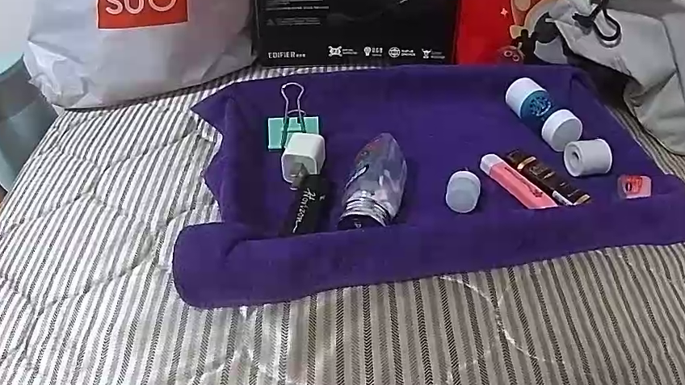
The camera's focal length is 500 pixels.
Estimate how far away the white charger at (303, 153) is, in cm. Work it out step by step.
True span ≈ 3.8 cm
Edges: (303, 132), (303, 182)
Span in the image = 182 - 132 = 50 px
Distance from the camera = focal length × true span / span in the image = 500 × 3.8 / 50 = 38.0 cm
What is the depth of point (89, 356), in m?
0.267
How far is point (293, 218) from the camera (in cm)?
32.0
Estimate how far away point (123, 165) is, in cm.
39.8
